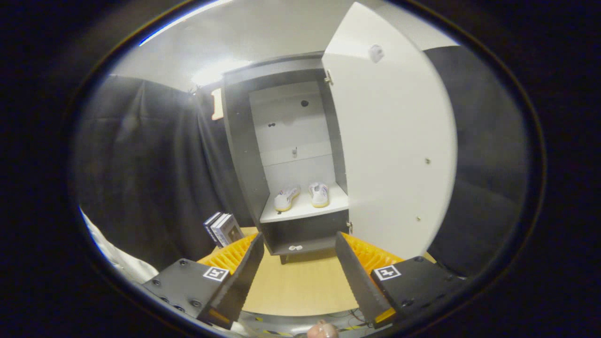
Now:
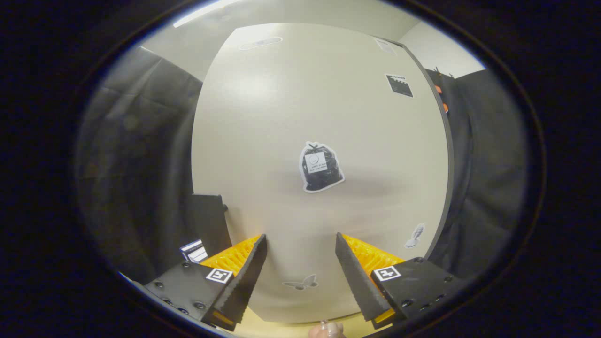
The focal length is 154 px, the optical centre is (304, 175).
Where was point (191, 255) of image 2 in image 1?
[215, 226]
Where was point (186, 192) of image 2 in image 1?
[195, 183]
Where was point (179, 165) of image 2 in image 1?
[184, 161]
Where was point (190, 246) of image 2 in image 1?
[210, 218]
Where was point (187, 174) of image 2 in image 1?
[191, 167]
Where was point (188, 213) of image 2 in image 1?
[199, 197]
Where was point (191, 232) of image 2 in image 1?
[204, 212]
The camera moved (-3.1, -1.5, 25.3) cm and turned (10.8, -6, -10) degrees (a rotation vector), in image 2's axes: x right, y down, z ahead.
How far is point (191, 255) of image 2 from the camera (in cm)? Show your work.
Match in image 1: (215, 226)
Lens distortion: too large to triangulate
Depth by eye: about 35.2 cm
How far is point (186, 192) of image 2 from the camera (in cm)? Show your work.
Match in image 1: (195, 183)
Lens distortion: too large to triangulate
Depth by eye: about 61.7 cm
